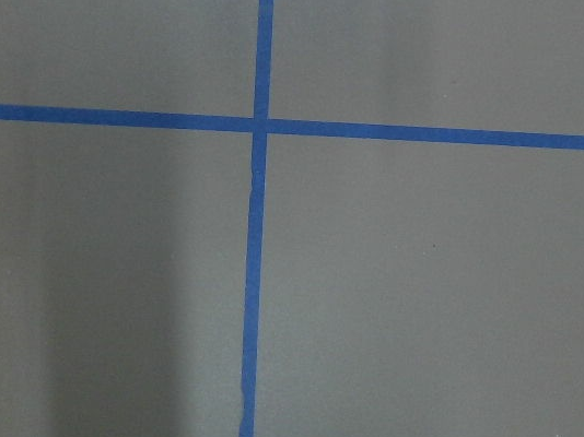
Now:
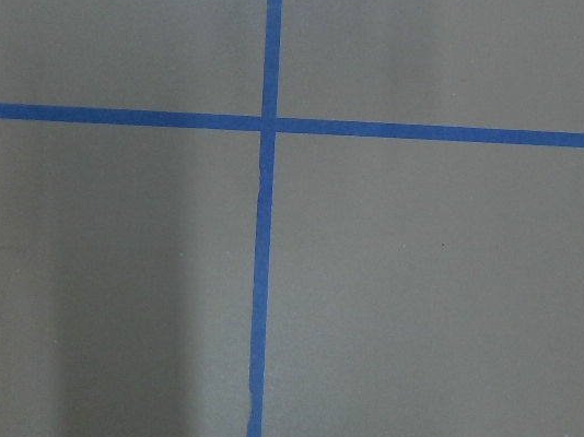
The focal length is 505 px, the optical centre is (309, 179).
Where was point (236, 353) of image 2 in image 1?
[228, 354]
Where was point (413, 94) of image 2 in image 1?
[405, 95]
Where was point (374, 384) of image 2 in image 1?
[366, 384]
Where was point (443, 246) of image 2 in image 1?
[435, 247]
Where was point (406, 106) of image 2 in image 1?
[398, 107]
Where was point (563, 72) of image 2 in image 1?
[555, 74]
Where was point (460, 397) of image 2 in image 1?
[452, 397]
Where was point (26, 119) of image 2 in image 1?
[17, 120]
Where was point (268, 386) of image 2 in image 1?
[260, 387]
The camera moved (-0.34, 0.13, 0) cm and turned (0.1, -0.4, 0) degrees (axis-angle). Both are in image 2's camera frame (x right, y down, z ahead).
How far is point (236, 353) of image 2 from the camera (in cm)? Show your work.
Match in image 1: (228, 354)
Lens distortion: small
Without the rotation = (228, 354) rotated by (-0.1, 0.4, 0) degrees = (232, 355)
Disparity in x = 232 - 236 = -4 px, too small to triangulate
Estimated depth ≈ 34.4 cm
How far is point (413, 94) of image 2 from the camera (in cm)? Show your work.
Match in image 1: (405, 95)
Lens distortion: small
Without the rotation = (405, 95) rotated by (-0.1, 0.4, 0) degrees = (409, 96)
Disparity in x = 409 - 413 = -4 px, too small to triangulate
Estimated depth ≈ 34.7 cm
